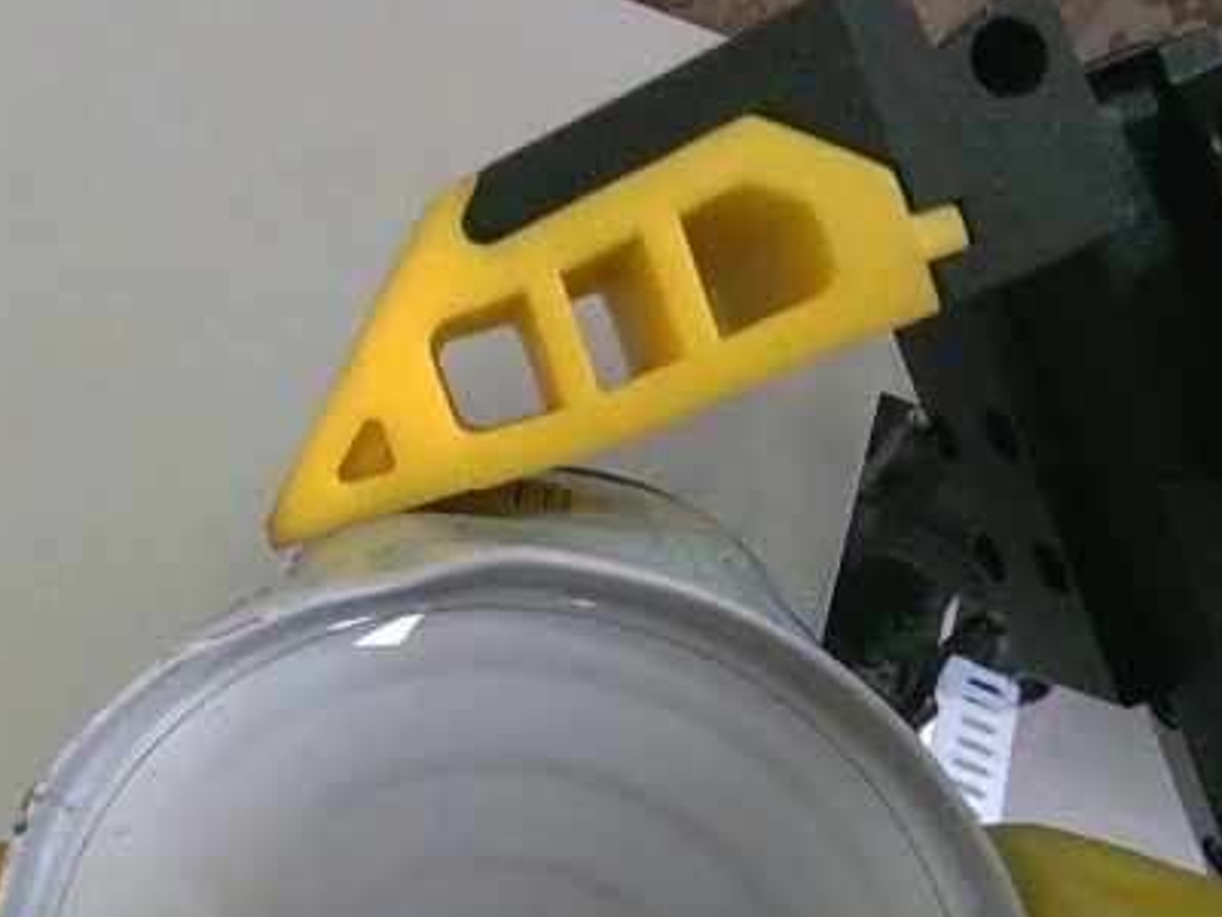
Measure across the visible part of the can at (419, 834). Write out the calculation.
Physical size ~ 6.5 cm
Opposite edges: (16, 834), (982, 834)
Apparent size = 982 - 16 = 966 px
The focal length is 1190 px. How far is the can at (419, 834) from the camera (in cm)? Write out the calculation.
Distance from the camera = focal length * physical size / apparent size = 1190 * 6.5 / 966 = 8.0 cm
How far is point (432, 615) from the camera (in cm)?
8.1
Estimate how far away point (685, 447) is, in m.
0.216
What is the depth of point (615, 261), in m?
0.101
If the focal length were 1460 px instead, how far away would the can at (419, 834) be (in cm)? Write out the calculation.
Distance from the camera = focal length * physical size / apparent size = 1460 * 6.5 / 966 = 9.8 cm
